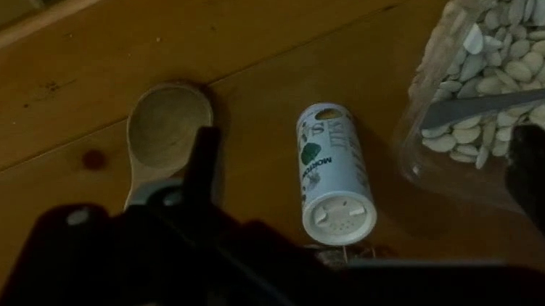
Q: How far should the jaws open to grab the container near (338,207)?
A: approximately 39 mm
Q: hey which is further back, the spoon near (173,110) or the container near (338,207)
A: the spoon
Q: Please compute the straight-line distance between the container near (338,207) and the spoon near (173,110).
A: approximately 134 mm
